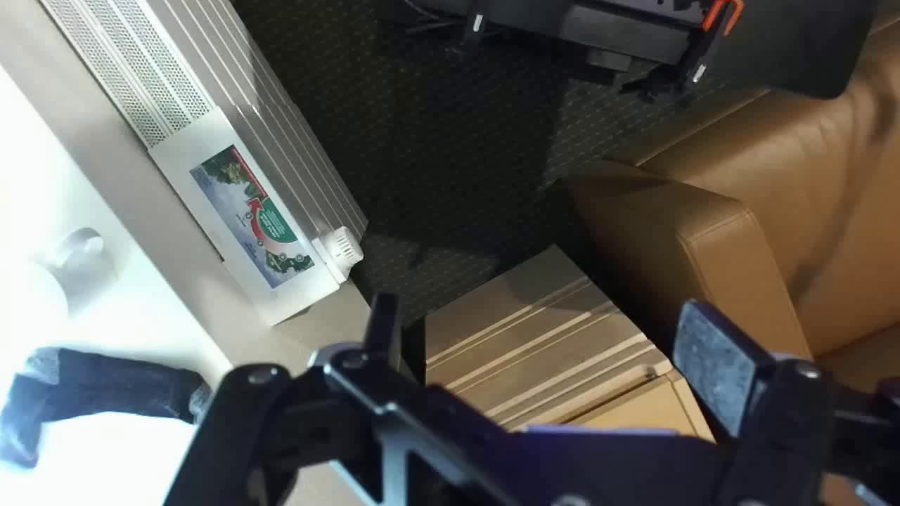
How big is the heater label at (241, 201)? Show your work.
Actual span ≈ 20.4 cm
Edges: (211, 157), (292, 276)
Apparent span = √((292 − 211)² + (276 − 157)²) = 144 px
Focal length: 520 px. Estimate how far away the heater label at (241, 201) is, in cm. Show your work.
Distance = focal length × actual span ÷ apparent span = 520 × 20.4 ÷ 144 = 73.7 cm
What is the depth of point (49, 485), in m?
0.652
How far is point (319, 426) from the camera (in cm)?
11.3
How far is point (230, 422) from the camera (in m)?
0.093
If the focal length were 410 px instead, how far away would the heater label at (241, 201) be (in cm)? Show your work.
Distance = focal length × actual span ÷ apparent span = 410 × 20.4 ÷ 144 = 58.1 cm
